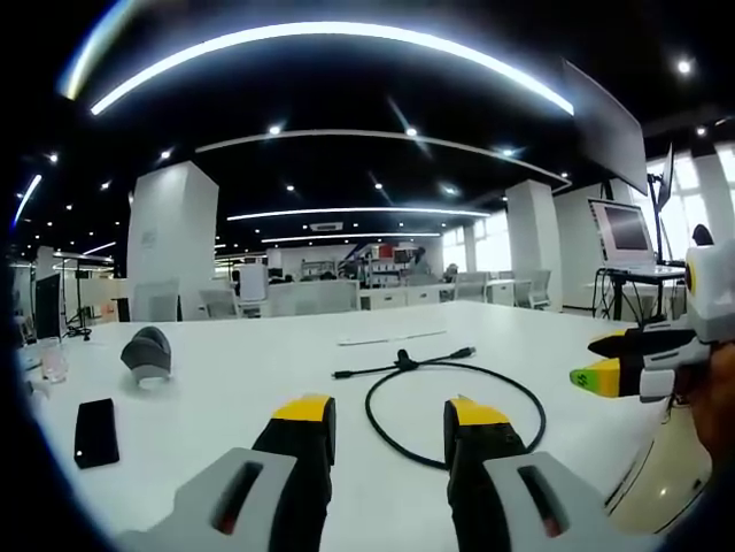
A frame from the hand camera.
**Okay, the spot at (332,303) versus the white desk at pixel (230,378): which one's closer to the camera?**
The white desk at pixel (230,378)

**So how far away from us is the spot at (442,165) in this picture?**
3620 mm

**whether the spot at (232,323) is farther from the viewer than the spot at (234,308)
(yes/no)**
No

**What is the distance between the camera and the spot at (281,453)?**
60 mm

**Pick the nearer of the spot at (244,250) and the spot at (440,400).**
The spot at (440,400)

